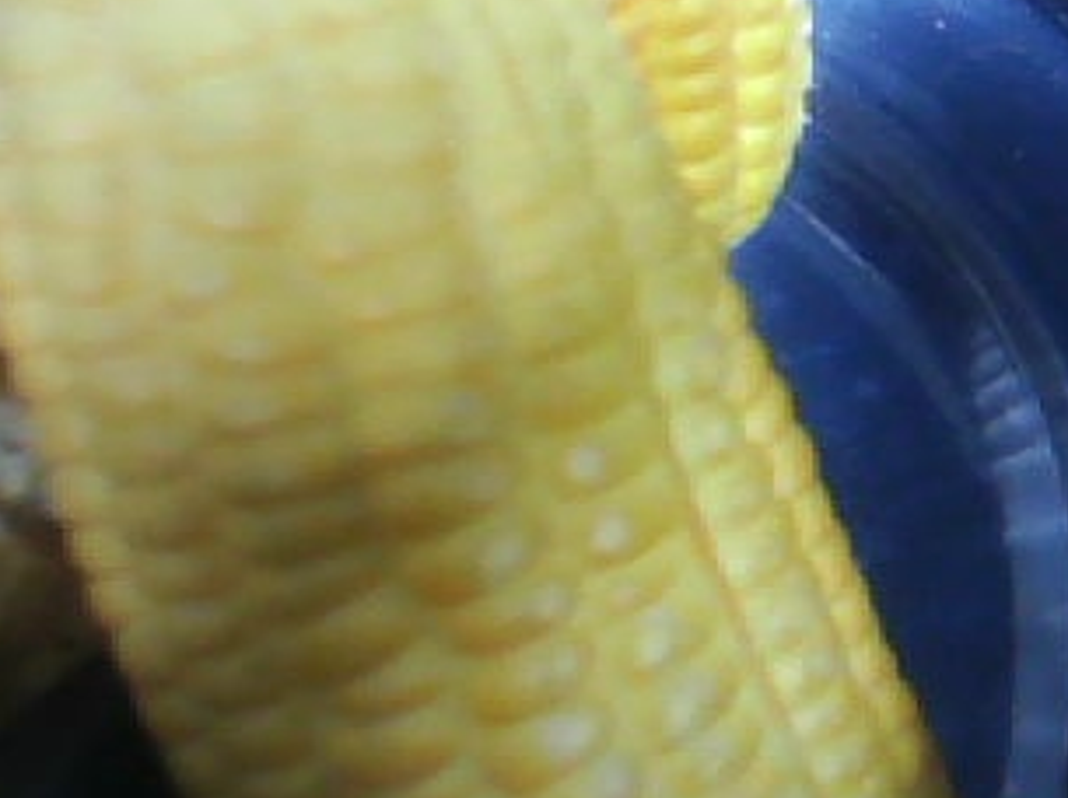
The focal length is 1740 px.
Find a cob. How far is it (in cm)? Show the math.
Pixel: (446, 512)
Edges: (79, 550), (730, 283)
Span in the image = sqrt((730 - 79)^2 + (550 - 283)^2) = 704 px
True span ≈ 3.8 cm
Depth = focal length * true span / span in the image = 1740 * 3.8 / 704 = 9.4 cm
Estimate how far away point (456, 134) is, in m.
0.085
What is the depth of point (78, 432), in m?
0.088
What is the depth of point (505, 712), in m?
0.088
